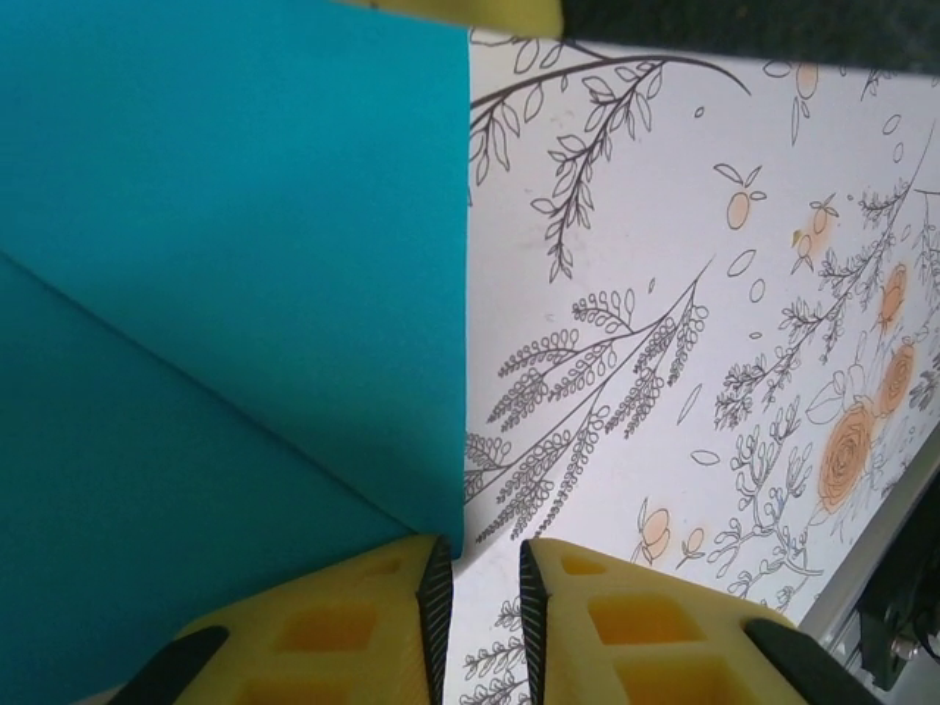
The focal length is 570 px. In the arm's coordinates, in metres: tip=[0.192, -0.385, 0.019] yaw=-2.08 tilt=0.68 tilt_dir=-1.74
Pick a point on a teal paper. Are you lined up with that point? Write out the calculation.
Teal paper: pixel (232, 176)
Where the gripper would land if lowered vertically: (466, 548)
Error right in the image ≈ -0.031 m
Error up in the image ≈ 0.060 m
Image right, in the arm's axes = (cos(yaw), sin(yaw)) = (cos(-2.08), sin(-2.08)) = (-0.487, -0.873)
Image up, in the arm's axes = (-sin(yaw), cos(yaw)) = (0.873, -0.487)
Move = error right * image right + error up * image up = -0.031 * (-0.487, -0.873) + 0.060 * (0.873, -0.487) = (0.067, -0.002) m
Target = tip + move = (0.192, -0.385) + (0.067, -0.002) = (0.259, -0.387) m
Length of the move = sqrt(0.067^2 + (-0.002)^2) = 0.067 m
Lined up (within 0.02 m)? 0.067 >= 0.02, so no
